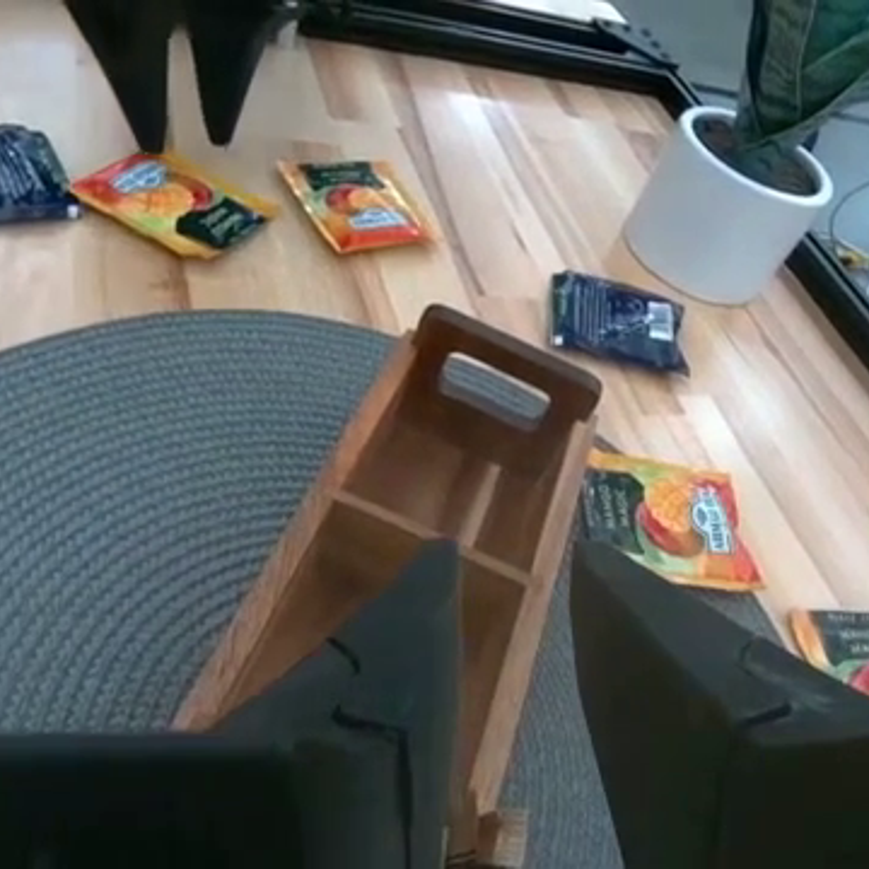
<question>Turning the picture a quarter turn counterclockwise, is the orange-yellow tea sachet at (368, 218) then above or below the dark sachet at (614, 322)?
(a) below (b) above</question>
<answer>(a)</answer>
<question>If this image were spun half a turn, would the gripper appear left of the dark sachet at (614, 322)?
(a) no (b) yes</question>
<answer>(a)</answer>
